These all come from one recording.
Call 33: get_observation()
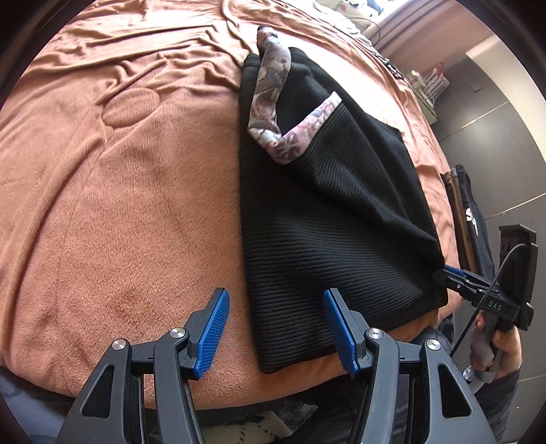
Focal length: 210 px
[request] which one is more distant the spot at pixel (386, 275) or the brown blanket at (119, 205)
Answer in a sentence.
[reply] Of the spot at pixel (386, 275) and the brown blanket at (119, 205), the camera is farther from the spot at pixel (386, 275).
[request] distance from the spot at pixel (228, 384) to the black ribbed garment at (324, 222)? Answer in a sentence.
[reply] Going straight from the spot at pixel (228, 384) to the black ribbed garment at (324, 222) covers 129 mm.
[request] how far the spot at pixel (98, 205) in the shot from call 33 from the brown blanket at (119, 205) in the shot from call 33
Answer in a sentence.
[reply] Going straight from the spot at pixel (98, 205) in the shot from call 33 to the brown blanket at (119, 205) in the shot from call 33 covers 16 mm.
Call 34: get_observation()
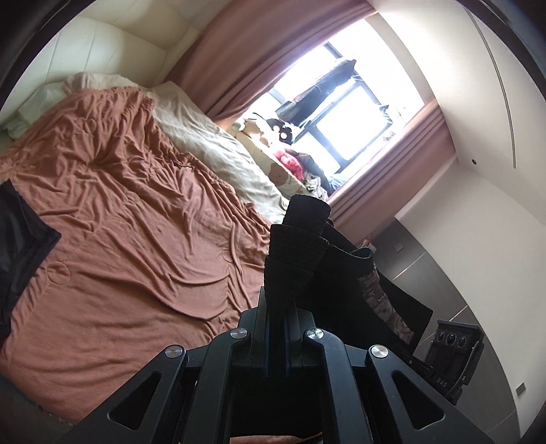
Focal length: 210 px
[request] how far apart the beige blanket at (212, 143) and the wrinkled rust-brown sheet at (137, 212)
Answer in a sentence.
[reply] The wrinkled rust-brown sheet at (137, 212) lies at a distance from the beige blanket at (212, 143) of about 685 mm.
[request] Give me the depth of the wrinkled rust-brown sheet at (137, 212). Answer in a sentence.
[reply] The depth of the wrinkled rust-brown sheet at (137, 212) is 498 mm.
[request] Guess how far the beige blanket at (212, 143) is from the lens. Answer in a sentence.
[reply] The estimated depth of the beige blanket at (212, 143) from the camera is 1026 mm.
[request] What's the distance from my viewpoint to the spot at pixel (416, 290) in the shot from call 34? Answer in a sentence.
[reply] The depth of the spot at pixel (416, 290) in the shot from call 34 is 1538 mm.
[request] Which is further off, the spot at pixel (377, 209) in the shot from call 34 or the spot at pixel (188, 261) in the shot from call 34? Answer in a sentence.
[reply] Depth comparison of the spot at pixel (377, 209) in the shot from call 34 and the spot at pixel (188, 261) in the shot from call 34: the farther is the spot at pixel (377, 209) in the shot from call 34.
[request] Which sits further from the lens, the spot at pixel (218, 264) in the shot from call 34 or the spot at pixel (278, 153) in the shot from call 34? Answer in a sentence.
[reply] Of the spot at pixel (278, 153) in the shot from call 34 and the spot at pixel (218, 264) in the shot from call 34, the one farther from the camera is the spot at pixel (278, 153) in the shot from call 34.
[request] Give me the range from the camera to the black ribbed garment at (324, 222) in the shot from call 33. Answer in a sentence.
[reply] The depth at the black ribbed garment at (324, 222) in the shot from call 33 is 150 mm.
